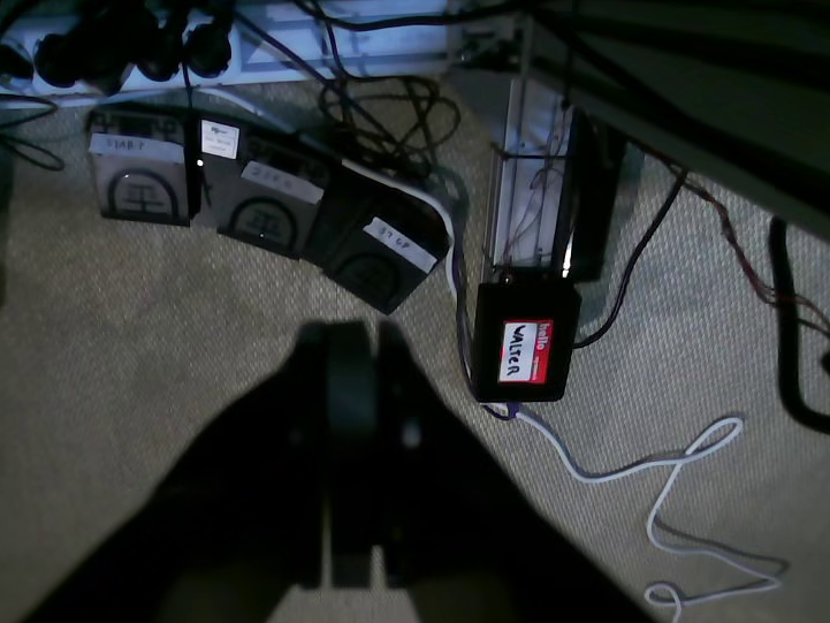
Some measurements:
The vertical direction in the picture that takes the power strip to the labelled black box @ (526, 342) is down.
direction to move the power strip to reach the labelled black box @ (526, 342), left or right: right
